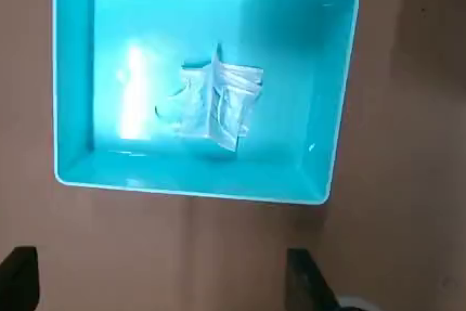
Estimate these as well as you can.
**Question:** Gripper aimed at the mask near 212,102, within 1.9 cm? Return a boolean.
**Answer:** false

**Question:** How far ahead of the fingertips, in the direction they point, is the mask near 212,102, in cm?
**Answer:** 41.6 cm

